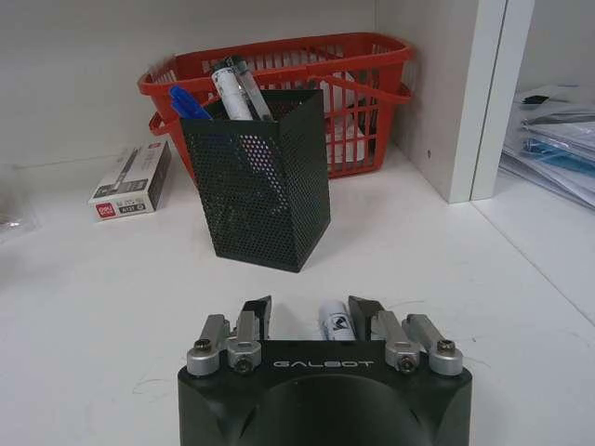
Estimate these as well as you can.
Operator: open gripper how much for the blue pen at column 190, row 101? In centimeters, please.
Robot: Around 1.4 cm across.
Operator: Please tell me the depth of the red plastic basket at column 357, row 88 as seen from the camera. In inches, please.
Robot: Roughly 11.9 in.
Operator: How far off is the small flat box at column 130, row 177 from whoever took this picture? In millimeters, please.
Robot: Estimated at 376 mm.
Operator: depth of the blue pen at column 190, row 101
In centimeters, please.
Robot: That's 22.1 cm.
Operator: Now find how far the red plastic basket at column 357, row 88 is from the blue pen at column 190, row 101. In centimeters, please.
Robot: My estimate is 14.7 cm.
